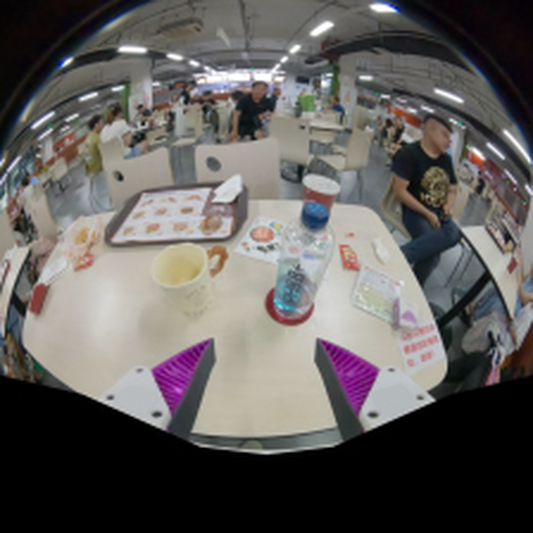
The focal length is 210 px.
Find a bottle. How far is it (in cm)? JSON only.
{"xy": [308, 243], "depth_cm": 21.4}
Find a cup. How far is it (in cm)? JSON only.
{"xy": [184, 272], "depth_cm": 36.1}
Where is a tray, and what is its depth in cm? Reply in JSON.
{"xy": [236, 210], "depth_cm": 55.7}
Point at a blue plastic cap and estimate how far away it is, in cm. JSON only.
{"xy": [315, 217], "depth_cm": 20.4}
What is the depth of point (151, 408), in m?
0.058
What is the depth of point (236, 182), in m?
0.604
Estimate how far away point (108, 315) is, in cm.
32.4
